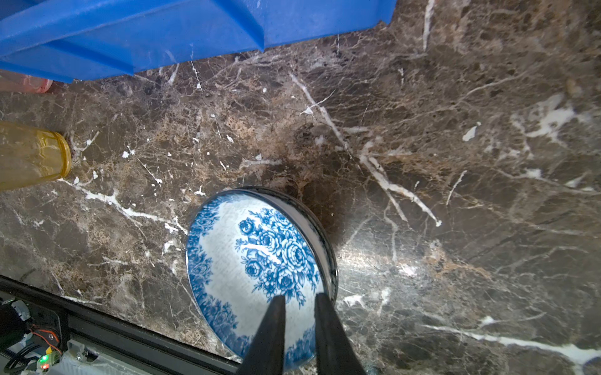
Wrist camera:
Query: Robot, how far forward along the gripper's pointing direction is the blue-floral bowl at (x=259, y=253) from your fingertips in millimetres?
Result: 70
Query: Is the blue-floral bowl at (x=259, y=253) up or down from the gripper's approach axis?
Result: down
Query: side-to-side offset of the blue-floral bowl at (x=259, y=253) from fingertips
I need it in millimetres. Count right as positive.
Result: -32
